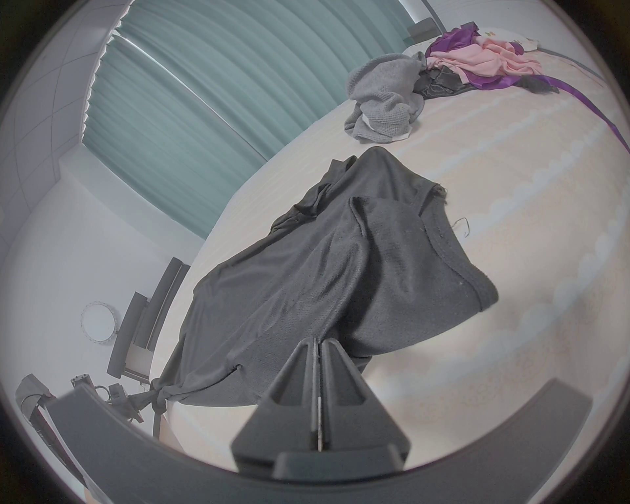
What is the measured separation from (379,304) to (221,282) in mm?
322

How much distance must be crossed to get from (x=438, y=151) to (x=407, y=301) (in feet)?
0.590

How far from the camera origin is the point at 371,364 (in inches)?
3.68

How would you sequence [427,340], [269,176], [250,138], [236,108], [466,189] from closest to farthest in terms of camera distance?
[427,340] < [466,189] < [269,176] < [236,108] < [250,138]

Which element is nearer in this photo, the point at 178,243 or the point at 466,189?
the point at 466,189

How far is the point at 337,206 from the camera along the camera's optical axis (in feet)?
0.664

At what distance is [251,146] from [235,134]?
18.3 cm

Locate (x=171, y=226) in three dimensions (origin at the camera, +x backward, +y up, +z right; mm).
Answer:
(-1914, 360, -1982)

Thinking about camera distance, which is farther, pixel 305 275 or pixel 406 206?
pixel 305 275

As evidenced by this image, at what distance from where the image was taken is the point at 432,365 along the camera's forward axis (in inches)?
2.83

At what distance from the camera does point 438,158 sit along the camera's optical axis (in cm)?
14.5

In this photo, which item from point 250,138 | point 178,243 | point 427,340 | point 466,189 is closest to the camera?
point 427,340

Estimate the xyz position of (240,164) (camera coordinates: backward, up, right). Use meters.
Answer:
(-1.461, 0.858, -0.724)

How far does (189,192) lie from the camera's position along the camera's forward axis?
1.678 m

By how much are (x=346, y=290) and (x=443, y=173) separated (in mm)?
149

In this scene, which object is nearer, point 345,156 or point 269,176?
point 345,156

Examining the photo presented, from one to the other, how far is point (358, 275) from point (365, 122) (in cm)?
28.1

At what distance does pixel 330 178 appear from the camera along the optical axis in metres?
0.244

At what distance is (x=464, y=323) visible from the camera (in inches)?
2.81

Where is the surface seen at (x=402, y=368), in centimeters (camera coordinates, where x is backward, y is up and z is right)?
(-8.1, -6.8, 5.2)

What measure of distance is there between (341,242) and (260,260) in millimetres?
176

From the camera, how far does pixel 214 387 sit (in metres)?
0.158

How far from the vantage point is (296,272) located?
0.187 m
